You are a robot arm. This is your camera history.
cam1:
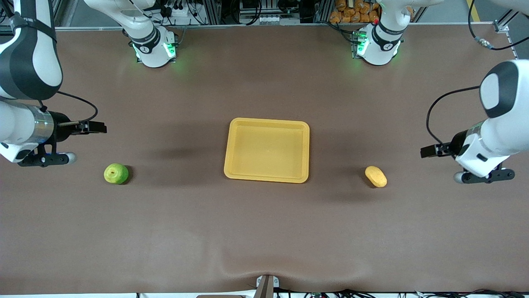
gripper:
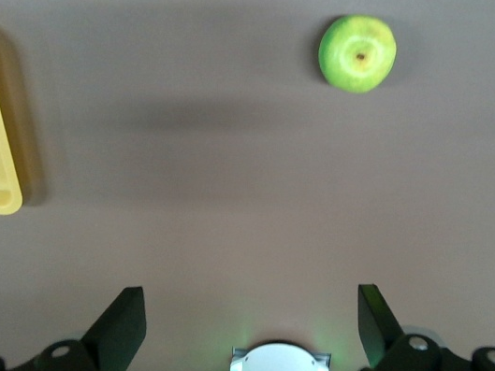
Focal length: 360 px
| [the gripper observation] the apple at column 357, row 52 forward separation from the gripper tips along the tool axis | 22cm |
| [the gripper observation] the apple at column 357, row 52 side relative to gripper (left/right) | right |
